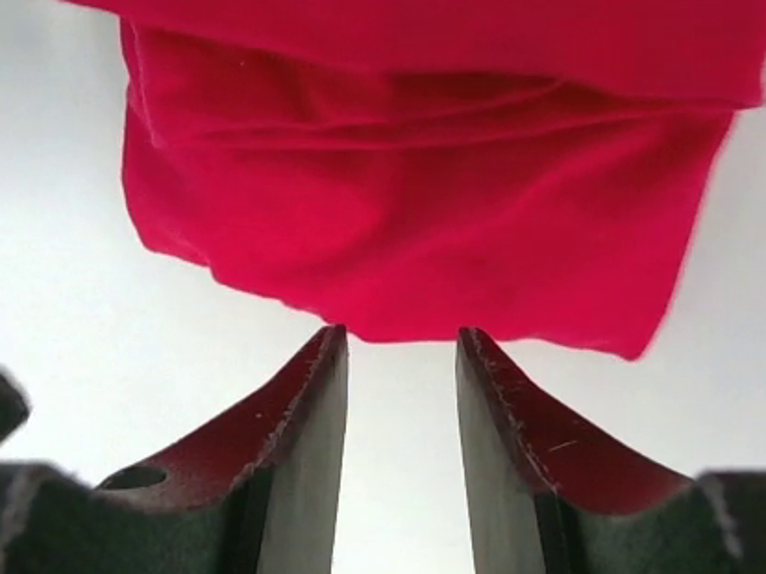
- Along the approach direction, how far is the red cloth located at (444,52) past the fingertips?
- The along-axis distance from the fingertips to the red cloth located at (444,52) works out to 63 mm.
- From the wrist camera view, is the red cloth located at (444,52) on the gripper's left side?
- No.
